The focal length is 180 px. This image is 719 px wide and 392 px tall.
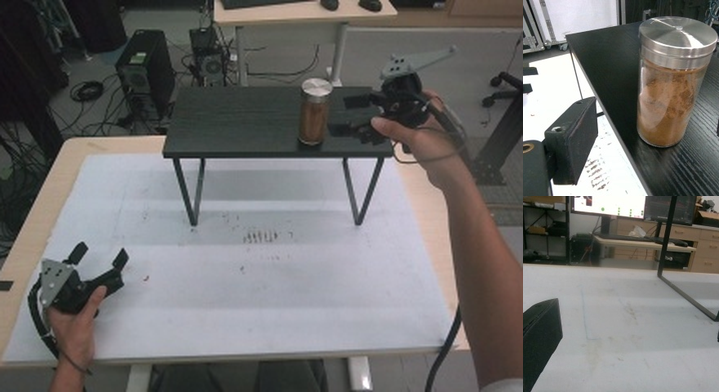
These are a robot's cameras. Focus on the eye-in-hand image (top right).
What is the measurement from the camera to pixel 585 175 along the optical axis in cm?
36.5

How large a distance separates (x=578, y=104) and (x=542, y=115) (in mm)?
439

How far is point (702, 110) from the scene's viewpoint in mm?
188

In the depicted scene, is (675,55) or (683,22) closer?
(675,55)

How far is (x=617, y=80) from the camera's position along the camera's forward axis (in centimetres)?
23.3

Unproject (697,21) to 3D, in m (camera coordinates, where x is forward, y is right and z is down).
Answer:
(0.117, 0.053, -0.053)

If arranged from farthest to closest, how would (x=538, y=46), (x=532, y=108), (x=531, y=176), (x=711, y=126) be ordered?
(x=538, y=46) → (x=532, y=108) → (x=711, y=126) → (x=531, y=176)

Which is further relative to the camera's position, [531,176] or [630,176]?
[630,176]

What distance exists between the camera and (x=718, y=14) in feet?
6.357

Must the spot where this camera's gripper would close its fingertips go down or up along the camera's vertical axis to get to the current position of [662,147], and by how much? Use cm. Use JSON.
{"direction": "down", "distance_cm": 3.8}

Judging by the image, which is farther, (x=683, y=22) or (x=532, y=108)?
(x=532, y=108)

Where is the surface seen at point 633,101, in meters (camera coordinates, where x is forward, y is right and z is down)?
(0.203, 0.015, 0.004)

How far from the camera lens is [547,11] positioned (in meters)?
1.759

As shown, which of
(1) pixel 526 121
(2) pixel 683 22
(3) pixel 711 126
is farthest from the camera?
(1) pixel 526 121

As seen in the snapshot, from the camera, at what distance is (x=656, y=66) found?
0.345ft

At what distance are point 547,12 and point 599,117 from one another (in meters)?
1.672

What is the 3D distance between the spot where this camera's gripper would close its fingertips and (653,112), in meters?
0.022

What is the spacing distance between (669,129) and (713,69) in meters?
0.160

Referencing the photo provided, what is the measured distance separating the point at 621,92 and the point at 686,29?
121mm

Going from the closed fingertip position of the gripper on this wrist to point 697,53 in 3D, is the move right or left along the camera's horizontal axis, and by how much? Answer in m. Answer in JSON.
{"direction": "right", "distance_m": 0.020}

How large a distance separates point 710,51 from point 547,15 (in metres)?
1.991

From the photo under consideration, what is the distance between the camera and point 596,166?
376 mm

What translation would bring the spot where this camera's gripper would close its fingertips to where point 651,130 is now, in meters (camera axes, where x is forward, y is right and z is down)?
(0.036, 0.004, 0.021)

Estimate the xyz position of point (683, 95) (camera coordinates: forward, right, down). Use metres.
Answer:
(0.115, 0.042, -0.002)

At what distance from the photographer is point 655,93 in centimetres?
12.0

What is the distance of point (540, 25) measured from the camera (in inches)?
70.83

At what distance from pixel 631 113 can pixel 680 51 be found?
107 millimetres
